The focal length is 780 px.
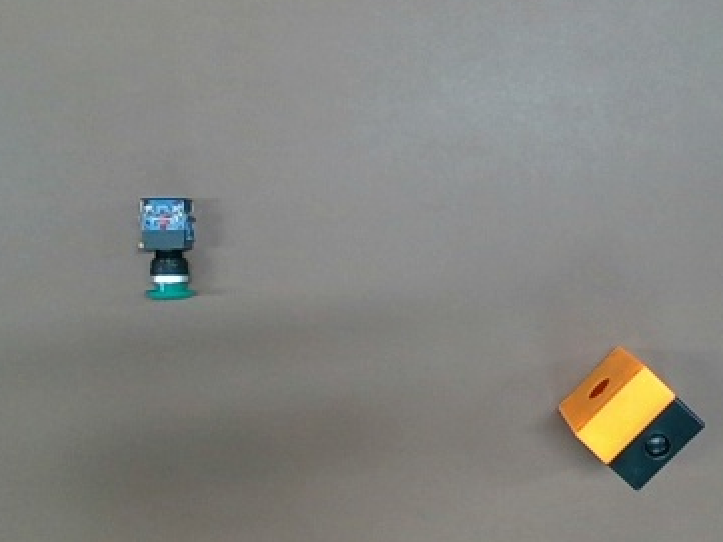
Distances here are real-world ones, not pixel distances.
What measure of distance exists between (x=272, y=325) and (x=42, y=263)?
7.59 inches

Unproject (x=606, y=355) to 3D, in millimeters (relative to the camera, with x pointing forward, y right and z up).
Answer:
(615, 199, -68)

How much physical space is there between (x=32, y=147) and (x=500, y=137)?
37.0 centimetres

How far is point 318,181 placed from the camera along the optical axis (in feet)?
2.023

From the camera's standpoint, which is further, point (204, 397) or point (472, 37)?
point (204, 397)

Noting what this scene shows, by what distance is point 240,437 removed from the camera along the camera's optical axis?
2.115 feet

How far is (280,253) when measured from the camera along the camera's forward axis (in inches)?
24.62

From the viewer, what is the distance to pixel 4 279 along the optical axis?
64.4cm

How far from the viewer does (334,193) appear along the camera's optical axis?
2.023ft

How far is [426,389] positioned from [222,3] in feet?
1.125

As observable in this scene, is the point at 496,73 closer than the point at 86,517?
Yes

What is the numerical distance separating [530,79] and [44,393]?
46.9cm

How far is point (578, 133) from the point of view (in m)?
0.597

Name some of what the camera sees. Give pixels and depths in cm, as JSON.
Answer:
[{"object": "button", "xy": [168, 247], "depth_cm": 60.1}, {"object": "cube", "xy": [632, 417], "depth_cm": 54.5}]

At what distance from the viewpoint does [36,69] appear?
623mm

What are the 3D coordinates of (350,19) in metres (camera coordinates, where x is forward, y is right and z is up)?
(0.601, -0.008, 0.193)

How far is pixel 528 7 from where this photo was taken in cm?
59.0
